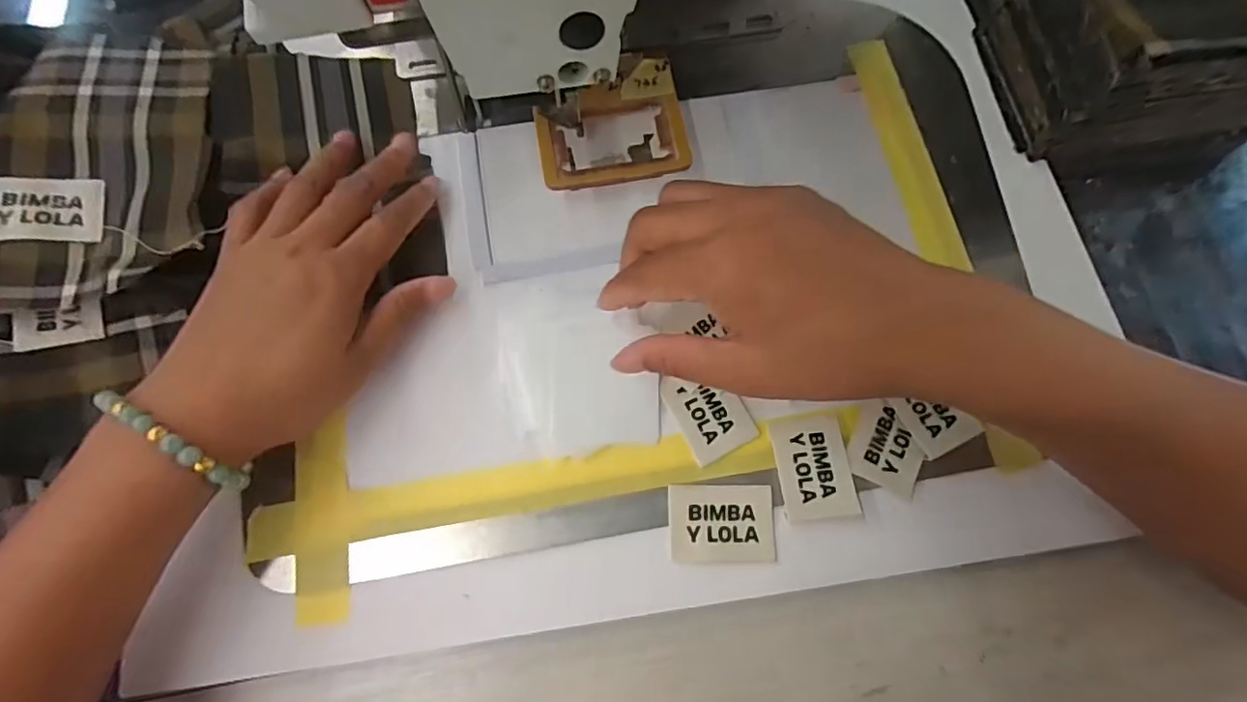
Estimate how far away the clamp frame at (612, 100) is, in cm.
31.6
